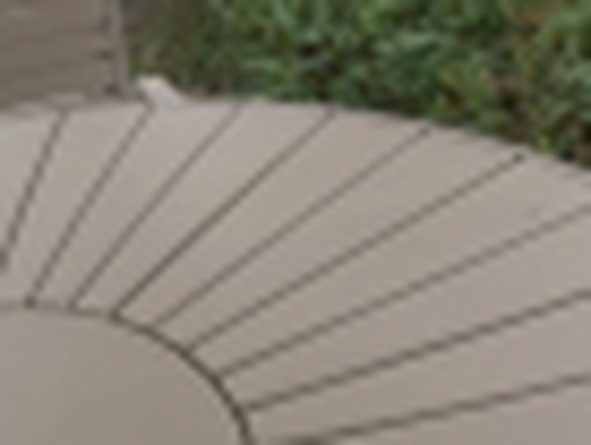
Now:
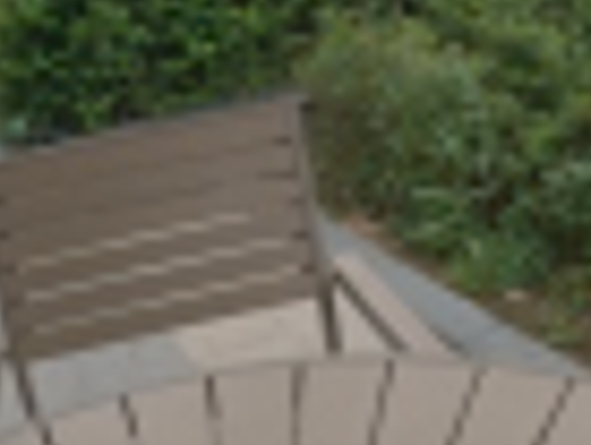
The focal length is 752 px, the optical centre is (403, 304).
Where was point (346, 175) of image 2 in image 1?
[184, 55]
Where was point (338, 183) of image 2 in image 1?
[176, 63]
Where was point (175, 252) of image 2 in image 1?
out of view
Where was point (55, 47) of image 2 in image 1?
out of view
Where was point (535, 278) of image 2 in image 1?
hidden
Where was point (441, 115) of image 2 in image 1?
out of view
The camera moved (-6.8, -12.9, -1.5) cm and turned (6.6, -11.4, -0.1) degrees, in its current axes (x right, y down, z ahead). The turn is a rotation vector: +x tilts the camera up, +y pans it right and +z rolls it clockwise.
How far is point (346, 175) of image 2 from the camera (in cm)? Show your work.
In image 1: (184, 55)
Lens distortion: too large to triangulate
Depth by eye ≈ 277.9 cm
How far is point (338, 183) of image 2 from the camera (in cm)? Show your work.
In image 1: (176, 63)
Lens distortion: too large to triangulate
Depth by eye ≈ 284.6 cm
